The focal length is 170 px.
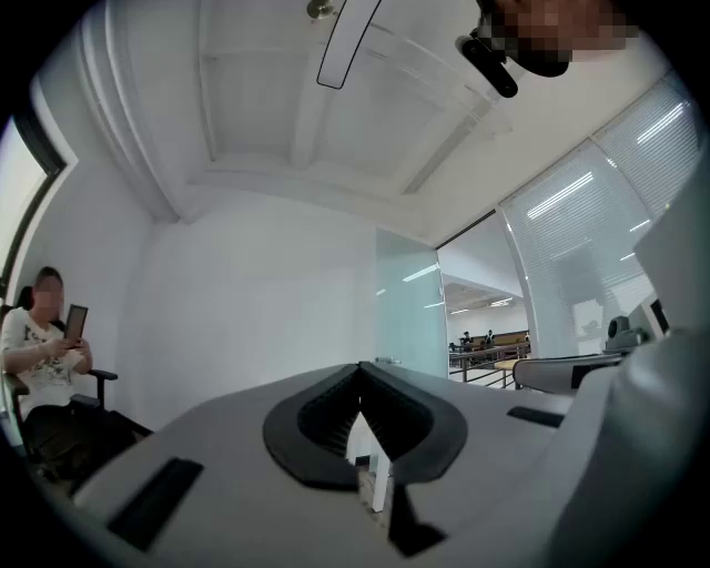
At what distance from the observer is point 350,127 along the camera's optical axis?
1620 millimetres

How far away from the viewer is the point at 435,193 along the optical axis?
223.1cm

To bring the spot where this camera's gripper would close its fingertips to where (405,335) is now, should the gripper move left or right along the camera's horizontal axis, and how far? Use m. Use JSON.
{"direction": "right", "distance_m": 0.458}

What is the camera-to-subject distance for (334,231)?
5.422ft

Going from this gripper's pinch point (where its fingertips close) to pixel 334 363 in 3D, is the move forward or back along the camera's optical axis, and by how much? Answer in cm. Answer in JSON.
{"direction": "forward", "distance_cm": 118.1}

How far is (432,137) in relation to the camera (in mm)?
1634

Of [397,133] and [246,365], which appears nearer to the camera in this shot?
[246,365]

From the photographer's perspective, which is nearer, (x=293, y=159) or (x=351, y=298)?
(x=351, y=298)

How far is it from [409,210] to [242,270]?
8.069 feet

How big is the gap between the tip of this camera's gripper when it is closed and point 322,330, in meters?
1.30

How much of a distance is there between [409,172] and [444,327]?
7.119 feet

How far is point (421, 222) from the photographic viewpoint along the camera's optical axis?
242.5 centimetres

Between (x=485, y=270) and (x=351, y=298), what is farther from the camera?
(x=485, y=270)

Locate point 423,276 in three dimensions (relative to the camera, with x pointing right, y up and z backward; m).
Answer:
(0.754, 0.068, -1.804)

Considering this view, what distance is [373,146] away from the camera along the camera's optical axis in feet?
6.21

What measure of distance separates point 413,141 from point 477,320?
7.00m

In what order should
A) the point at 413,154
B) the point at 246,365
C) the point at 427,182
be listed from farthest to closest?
1. the point at 427,182
2. the point at 413,154
3. the point at 246,365

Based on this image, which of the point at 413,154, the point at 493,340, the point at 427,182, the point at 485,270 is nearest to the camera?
the point at 413,154

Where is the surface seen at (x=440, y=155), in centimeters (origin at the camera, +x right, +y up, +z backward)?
(124.1, 186.2, -194.9)

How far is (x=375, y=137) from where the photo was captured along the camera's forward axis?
175.3 centimetres

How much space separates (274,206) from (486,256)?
12.214 ft

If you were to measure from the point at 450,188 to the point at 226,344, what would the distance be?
3057 mm

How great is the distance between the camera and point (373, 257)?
1.73 metres

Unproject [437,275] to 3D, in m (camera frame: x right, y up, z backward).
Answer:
(0.984, 0.087, -1.903)

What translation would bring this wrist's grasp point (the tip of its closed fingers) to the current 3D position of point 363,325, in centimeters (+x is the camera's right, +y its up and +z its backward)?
(5.7, -33.2, -136.7)

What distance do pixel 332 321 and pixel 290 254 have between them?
69.3cm

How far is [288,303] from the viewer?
130.0 centimetres
